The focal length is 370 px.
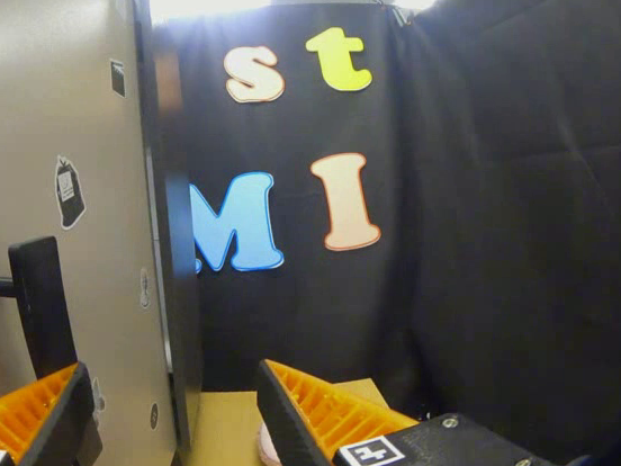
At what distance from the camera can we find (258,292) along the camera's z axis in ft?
3.02

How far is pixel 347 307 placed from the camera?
0.98 m

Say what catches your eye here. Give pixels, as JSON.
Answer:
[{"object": "door handle", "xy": [33, 297]}]

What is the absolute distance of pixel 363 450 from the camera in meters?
0.09

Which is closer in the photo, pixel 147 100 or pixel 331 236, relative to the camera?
pixel 147 100

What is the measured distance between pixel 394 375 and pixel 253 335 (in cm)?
47.5

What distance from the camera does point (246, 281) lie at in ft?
3.00

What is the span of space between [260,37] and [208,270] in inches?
32.64

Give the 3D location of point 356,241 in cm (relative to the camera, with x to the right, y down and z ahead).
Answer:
(12.7, 2.7, 98.8)

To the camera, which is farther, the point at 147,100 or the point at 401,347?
the point at 401,347

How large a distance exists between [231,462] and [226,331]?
0.41 m

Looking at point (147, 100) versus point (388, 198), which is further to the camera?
point (388, 198)

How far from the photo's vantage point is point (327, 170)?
0.98 meters

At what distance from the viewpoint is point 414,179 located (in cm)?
102.4

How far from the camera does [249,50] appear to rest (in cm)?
98.8

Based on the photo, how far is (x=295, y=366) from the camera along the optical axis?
37.54 inches

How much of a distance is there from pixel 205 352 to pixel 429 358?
631 mm

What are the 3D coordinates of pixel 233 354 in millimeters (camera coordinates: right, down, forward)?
(-182, 366, 902)
